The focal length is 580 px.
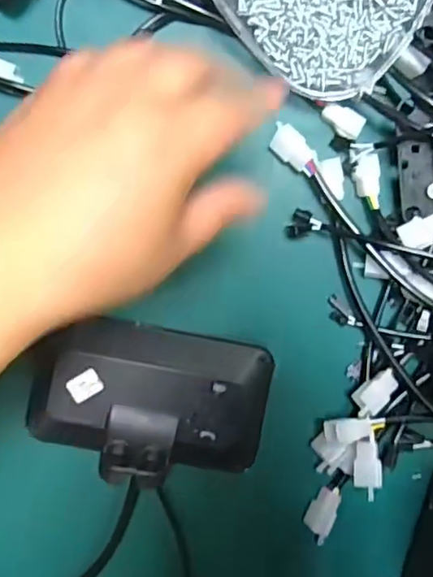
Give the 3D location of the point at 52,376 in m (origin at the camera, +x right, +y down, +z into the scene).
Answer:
(-0.107, 0.057, 0.391)

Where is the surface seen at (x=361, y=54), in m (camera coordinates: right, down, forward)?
(0.092, -0.149, 0.354)

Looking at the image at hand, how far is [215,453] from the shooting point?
40.6 cm

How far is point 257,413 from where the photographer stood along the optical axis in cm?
41.1

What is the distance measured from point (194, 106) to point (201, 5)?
20.0cm

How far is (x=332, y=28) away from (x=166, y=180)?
0.206 m

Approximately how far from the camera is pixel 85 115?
0.205m

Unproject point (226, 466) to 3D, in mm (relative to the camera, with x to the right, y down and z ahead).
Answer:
(7, 123, 414)

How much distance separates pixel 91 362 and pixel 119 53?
22.6 cm

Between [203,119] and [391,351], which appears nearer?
[203,119]

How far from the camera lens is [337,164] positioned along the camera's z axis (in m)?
0.389

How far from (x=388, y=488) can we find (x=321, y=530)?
0.062 m

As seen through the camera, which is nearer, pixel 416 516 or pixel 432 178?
pixel 432 178

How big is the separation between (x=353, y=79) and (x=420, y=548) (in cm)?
33.9

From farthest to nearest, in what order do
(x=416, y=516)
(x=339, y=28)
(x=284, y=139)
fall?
(x=416, y=516), (x=284, y=139), (x=339, y=28)

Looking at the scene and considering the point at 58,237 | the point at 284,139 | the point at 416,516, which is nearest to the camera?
the point at 58,237

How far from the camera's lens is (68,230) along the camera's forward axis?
20.2 centimetres

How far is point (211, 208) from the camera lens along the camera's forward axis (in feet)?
0.806

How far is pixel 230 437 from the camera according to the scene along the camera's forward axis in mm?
407

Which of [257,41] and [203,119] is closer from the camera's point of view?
[203,119]

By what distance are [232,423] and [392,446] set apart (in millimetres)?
119

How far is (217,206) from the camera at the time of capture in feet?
0.811

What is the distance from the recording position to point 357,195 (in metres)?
0.397
